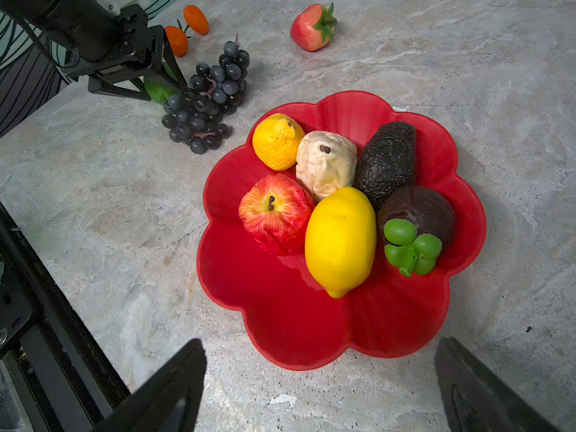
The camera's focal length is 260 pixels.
Suppose you tipped the photo onto its side so its top edge faced right. Which of the wrinkled lemon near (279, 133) or the red apple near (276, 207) would sit nearer the right edge? the wrinkled lemon
In standard image coordinates, is the x value of the fruit bowl near (385, 320) less than half the image width? no
